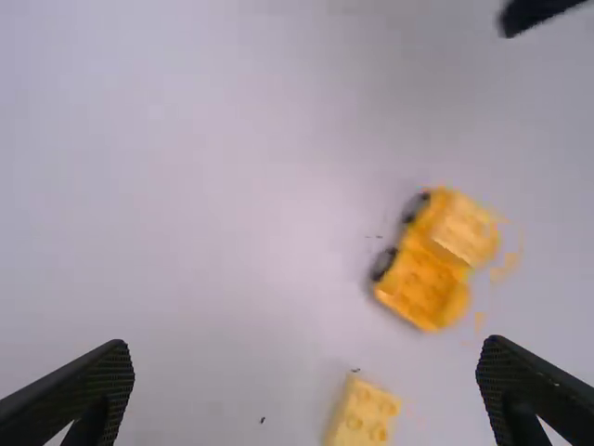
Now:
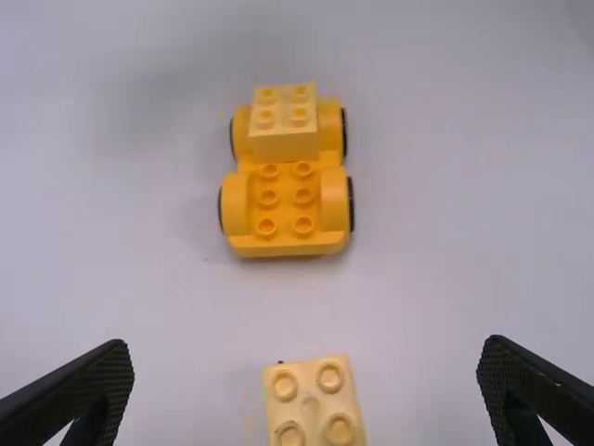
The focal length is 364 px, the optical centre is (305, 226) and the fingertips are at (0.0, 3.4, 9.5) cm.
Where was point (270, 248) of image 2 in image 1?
[394, 309]
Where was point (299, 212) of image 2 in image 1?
[423, 299]
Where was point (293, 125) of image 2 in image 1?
[460, 251]
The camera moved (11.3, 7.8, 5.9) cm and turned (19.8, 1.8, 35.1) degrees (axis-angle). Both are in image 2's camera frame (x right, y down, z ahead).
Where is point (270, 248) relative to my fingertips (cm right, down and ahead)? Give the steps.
Same point in image 1: (394, 309)
Lens distortion: small
With the camera's turn undone = (394, 309) rotated by (-19.8, -1.8, -35.1) degrees = (467, 373)
Parallax in x = 467 - 270 = 197 px
Pixels from centre = 467 - 305 = 162 px
Depth = (focal length · move right - pixels from centre · move ahead) / parallax = (364 · 11.3 - 162 · 5.9) / 197 = (4113.2 - 955.8) / 197 = 3157.4 / 197 = 16.0 cm
Right of the camera = (x - centre x) · depth / focal length = (270 - 305) · 16.0 / 364 = -1.5 cm
Down from the camera = (y - centre y) · depth / focal length = (248 - 226) · 16.0 / 364 = 1.0 cm
From the fingertips = (right, down, depth) - fingertips = (-1.5, 1.0, 16.0) - (0.0, 3.4, 9.5) = (-1.5, -2.4, 6.5) cm
Is that point where the fingertips would close? no
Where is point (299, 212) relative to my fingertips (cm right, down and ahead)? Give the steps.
Same point in image 1: (423, 299)
Lens distortion: small
With the camera's turn undone = (423, 299) rotated by (-19.8, -1.8, -35.1) degrees = (483, 344)
Parallax in x = 483 - 299 = 184 px
Pixels from centre = 483 - 305 = 178 px
Depth = (focal length · move right - pixels from centre · move ahead) / parallax = (364 · 11.3 - 178 · 5.9) / 184 = (4113.2 - 1050.2) / 184 = 3063 / 184 = 16.6 cm
Right of the camera = (x - centre x) · depth / focal length = (299 - 305) · 16.6 / 364 = -0.3 cm
Down from the camera = (y - centre y) · depth / focal length = (212 - 226) · 16.6 / 364 = -0.6 cm
From the fingertips = (right, down, depth) - fingertips = (-0.3, -0.6, 16.6) - (0.0, 3.4, 9.5) = (-0.3, -4.0, 7.1) cm
Is that point where the fingertips would close? no
